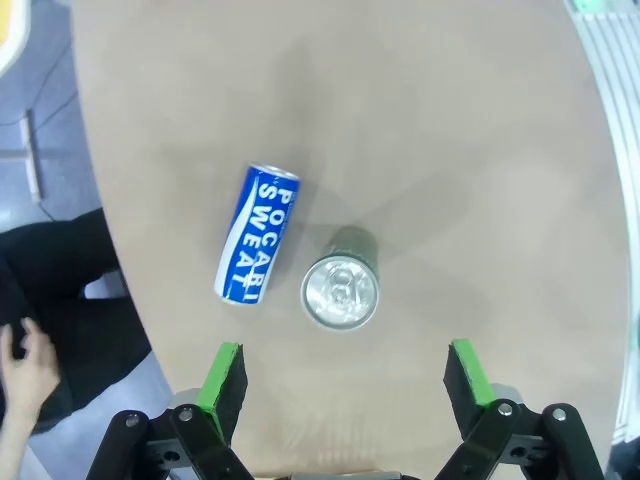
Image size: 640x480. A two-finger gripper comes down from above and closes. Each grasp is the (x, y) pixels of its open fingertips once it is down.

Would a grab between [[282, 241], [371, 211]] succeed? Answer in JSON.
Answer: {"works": false, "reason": "slips"}

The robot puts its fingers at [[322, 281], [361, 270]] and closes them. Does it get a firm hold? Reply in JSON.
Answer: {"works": false, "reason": "too_narrow"}

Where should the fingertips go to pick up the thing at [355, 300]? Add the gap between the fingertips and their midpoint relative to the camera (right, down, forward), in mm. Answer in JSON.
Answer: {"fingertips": [[295, 266], [391, 296]], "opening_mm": 74, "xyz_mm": [18, 26, 264]}

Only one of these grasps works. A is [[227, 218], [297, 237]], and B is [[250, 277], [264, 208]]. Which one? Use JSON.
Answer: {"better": "A", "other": "too_narrow"}

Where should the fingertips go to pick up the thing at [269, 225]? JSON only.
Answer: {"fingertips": [[228, 223], [292, 247]]}

